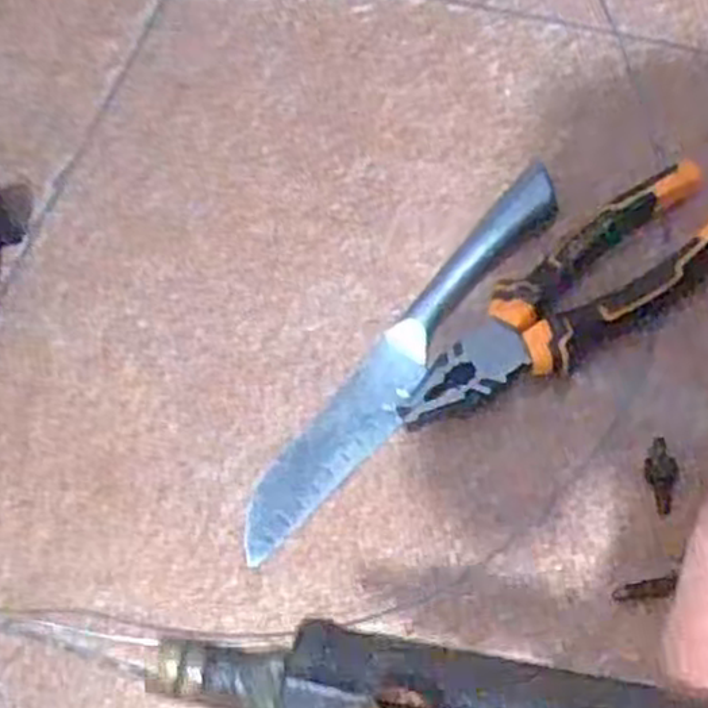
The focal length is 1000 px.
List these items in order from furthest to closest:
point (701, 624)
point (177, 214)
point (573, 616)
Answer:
point (177, 214)
point (573, 616)
point (701, 624)

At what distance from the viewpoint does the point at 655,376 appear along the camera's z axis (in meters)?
0.462

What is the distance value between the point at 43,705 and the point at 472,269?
0.270 metres

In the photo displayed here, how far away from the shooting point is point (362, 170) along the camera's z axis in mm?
529

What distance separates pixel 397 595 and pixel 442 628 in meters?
0.024

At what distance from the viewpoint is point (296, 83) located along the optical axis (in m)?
0.561

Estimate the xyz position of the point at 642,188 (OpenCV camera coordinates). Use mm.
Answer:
(142, -81, 485)

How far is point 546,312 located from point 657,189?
0.089 metres

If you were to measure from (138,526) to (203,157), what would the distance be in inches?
8.09

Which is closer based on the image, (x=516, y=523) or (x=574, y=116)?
(x=516, y=523)

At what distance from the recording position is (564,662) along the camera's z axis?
41.0 centimetres

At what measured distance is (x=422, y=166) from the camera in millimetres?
525

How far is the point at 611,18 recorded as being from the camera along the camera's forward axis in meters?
0.558

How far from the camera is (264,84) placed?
1.842 ft

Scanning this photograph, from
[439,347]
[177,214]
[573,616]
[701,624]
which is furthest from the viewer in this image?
[177,214]

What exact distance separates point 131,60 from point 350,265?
0.612ft

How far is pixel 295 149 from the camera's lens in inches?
21.21

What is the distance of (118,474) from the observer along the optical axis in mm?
465

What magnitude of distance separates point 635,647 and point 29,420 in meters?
0.296

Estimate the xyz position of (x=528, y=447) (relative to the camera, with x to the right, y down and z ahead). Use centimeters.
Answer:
(8.0, 4.3, 45.2)

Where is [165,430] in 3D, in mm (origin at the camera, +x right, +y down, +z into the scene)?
(-89, 36, 473)

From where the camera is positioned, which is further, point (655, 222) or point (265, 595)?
point (655, 222)
